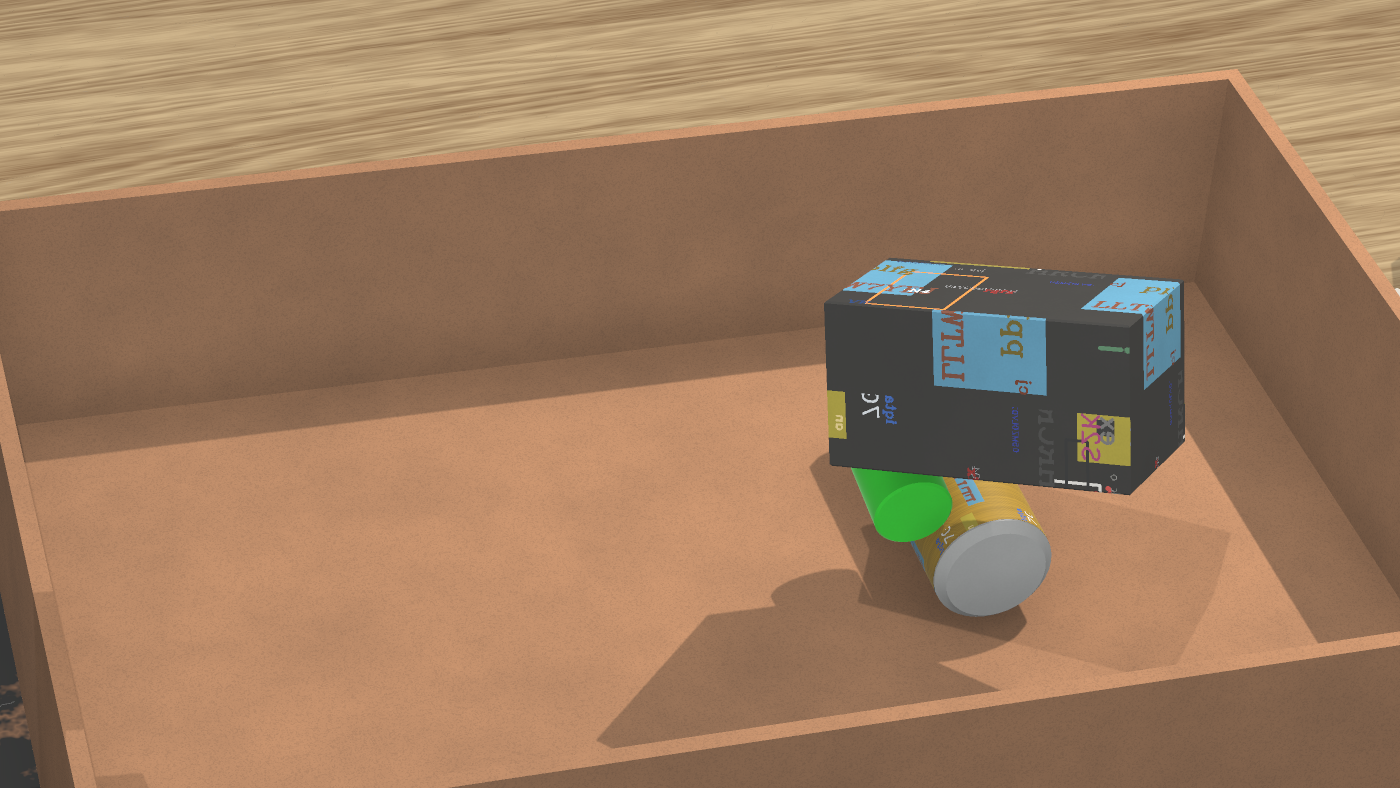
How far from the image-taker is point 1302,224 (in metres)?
1.71

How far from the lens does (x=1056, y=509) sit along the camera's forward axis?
5.550ft

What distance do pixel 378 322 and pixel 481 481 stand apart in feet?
0.30

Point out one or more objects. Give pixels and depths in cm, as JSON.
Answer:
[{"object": "box", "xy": [1006, 374], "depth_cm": 151.1}]

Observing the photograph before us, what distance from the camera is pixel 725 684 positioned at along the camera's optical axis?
1585mm

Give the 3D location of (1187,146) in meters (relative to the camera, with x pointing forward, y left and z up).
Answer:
(1.787, -0.231, 0.117)

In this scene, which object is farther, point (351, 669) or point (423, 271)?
point (423, 271)

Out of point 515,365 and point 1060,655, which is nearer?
point 1060,655

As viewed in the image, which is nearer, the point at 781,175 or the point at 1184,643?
the point at 1184,643

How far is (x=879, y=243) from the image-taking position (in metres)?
1.77

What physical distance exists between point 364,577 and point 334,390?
134 millimetres

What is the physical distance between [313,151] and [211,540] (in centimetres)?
183.9

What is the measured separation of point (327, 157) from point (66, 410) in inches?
69.33

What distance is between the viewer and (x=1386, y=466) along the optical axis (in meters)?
1.65

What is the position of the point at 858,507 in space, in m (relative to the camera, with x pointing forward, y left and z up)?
(1.685, -0.071, -0.051)

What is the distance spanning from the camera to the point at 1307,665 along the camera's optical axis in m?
1.44

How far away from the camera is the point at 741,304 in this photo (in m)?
1.77

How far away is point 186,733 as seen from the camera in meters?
1.54
